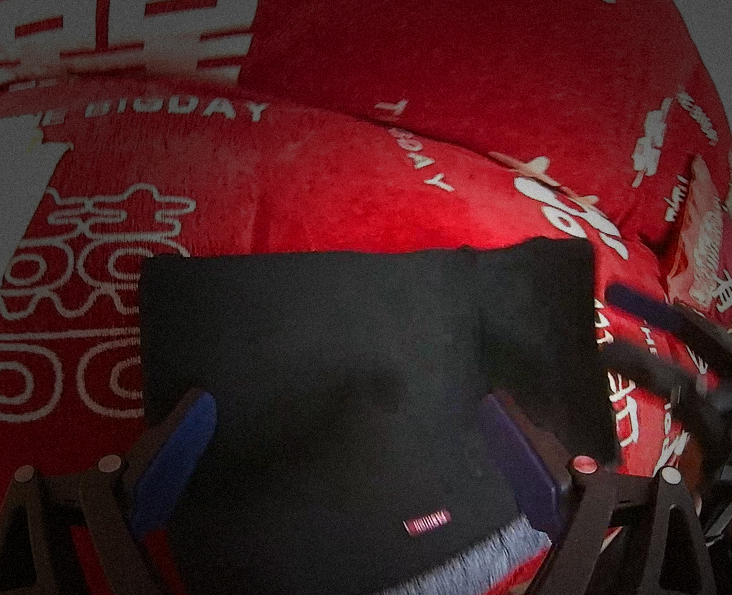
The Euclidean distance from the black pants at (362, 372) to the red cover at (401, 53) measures 342 mm.
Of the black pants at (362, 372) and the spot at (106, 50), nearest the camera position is the black pants at (362, 372).
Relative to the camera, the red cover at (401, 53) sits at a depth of 313 mm.
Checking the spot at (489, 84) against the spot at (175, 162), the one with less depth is the spot at (175, 162).
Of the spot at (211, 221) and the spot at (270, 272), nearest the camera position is the spot at (270, 272).
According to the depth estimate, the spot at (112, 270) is 174 mm from the camera.
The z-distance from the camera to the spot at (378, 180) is 332 mm.
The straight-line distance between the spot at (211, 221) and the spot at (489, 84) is 357 mm.
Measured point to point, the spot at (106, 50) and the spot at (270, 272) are 350 mm apart.
